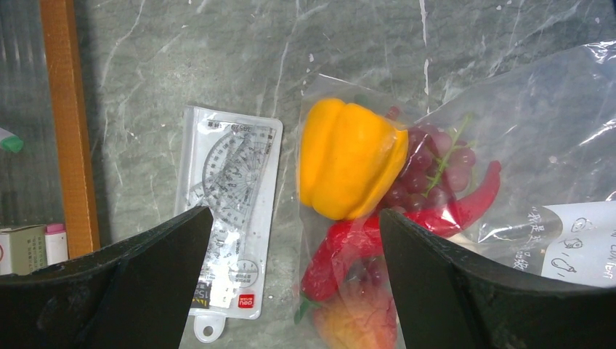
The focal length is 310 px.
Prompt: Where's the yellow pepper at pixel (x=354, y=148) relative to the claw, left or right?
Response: Right.

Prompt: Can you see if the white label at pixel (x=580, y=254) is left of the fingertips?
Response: No.

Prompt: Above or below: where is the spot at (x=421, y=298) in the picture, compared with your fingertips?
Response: Below.

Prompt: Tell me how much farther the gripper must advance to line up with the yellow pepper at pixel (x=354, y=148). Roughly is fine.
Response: Roughly 6 centimeters.

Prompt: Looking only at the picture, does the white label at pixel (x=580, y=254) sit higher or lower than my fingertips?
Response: Lower.

